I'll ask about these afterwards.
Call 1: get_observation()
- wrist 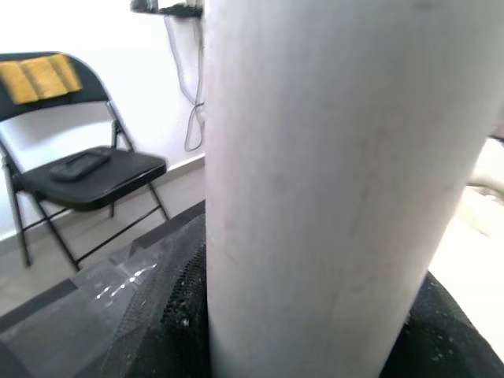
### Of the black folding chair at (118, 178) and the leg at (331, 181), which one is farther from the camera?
The black folding chair

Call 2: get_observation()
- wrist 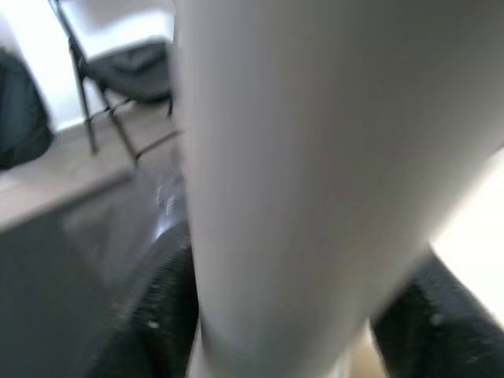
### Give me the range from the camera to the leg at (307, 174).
1.9 in

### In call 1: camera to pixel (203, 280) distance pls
2.5 in

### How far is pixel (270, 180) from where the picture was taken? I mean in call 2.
2.0 in

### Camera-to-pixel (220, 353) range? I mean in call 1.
2.4 in

